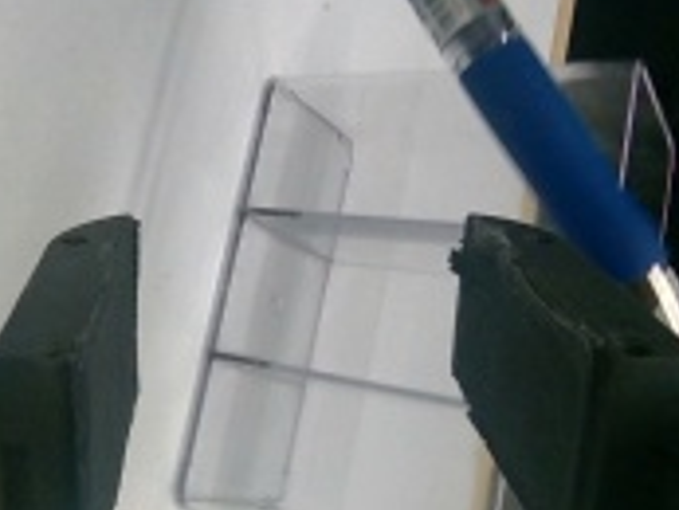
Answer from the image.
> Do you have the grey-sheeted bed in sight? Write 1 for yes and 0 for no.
0
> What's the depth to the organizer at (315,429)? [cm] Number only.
21.1
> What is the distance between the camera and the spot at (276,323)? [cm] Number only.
22.5
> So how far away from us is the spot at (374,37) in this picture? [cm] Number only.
30.5
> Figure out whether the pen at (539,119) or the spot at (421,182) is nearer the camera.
pen at (539,119)
